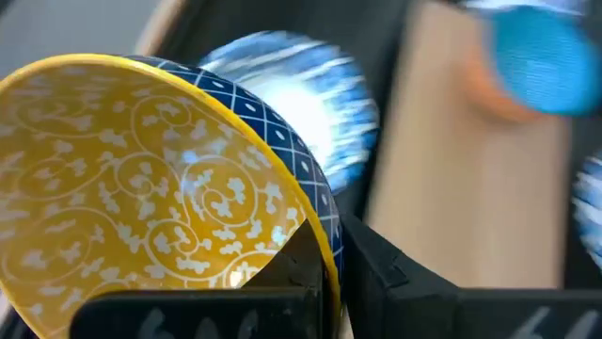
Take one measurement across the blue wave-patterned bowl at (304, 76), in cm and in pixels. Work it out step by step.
Real size ~ 17.0 cm
Opposite edges: (249, 36), (369, 149)
Size in the image = sqrt((369 - 249)**2 + (149 - 36)**2) = 165 px
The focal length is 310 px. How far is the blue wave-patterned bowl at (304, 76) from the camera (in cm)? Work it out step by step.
Distance = focal length * real size / size in the image = 310 * 17.0 / 165 = 31.9 cm
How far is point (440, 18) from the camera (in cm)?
35.4
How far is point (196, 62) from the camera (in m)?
0.34
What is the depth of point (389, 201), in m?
0.29
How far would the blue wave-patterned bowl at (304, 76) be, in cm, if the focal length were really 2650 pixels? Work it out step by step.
Distance = focal length * real size / size in the image = 2650 * 17.0 / 165 = 273.0 cm
